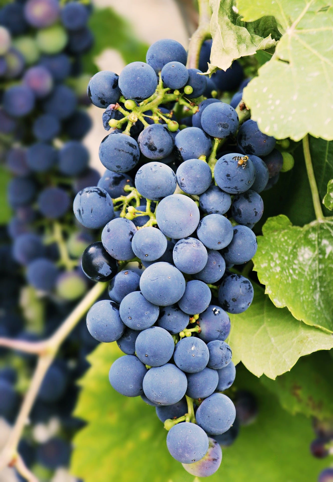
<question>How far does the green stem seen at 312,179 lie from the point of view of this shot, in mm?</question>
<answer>From the viewpoint of this photo, the green stem seen at 312,179 is 248 millimeters away.</answer>
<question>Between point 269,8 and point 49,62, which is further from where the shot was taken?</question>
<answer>Of point 49,62 and point 269,8, the one with the larger depth is point 49,62.</answer>
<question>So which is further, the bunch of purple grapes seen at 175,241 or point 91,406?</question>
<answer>In terms of distance to the camera, between the bunch of purple grapes seen at 175,241 and point 91,406 the larger belongs to point 91,406.</answer>
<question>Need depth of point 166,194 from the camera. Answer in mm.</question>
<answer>From the lens, point 166,194 is about 199 millimeters away.</answer>
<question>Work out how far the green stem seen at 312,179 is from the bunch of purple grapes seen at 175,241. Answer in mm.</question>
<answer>Measured in 3D, the distance from the green stem seen at 312,179 to the bunch of purple grapes seen at 175,241 is 74 millimeters.</answer>
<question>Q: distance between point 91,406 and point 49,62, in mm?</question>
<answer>The direct distance between point 91,406 and point 49,62 works out to 186 millimeters.</answer>
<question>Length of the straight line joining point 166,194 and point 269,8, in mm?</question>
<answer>The Euclidean distance from point 166,194 to point 269,8 measures 70 millimeters.</answer>
